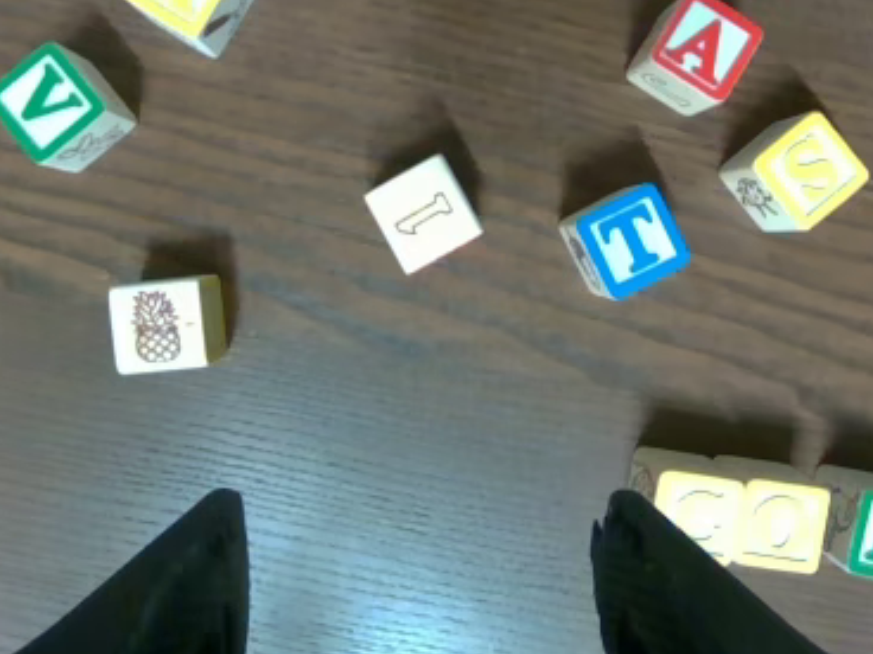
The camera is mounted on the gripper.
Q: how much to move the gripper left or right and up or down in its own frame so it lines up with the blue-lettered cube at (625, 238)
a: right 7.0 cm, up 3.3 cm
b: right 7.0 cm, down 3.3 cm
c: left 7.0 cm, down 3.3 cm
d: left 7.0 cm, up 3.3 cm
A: b: right 7.0 cm, down 3.3 cm
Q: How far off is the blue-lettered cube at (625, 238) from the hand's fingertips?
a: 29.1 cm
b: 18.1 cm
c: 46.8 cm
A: b: 18.1 cm
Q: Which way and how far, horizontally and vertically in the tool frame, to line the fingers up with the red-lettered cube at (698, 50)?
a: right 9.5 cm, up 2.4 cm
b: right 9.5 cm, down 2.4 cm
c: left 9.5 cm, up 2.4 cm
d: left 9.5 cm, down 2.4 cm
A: a: right 9.5 cm, up 2.4 cm
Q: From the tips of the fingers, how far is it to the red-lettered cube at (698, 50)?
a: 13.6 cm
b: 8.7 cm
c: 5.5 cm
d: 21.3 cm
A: d: 21.3 cm
